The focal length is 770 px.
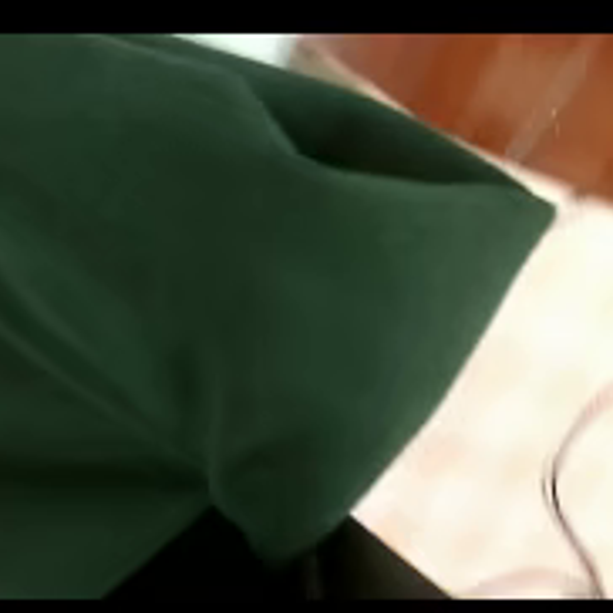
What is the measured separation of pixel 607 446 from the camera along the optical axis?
57.2cm

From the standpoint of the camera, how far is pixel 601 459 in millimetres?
575

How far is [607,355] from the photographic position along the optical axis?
539mm

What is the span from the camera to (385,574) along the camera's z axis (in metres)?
0.140

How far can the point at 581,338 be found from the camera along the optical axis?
52.4 centimetres
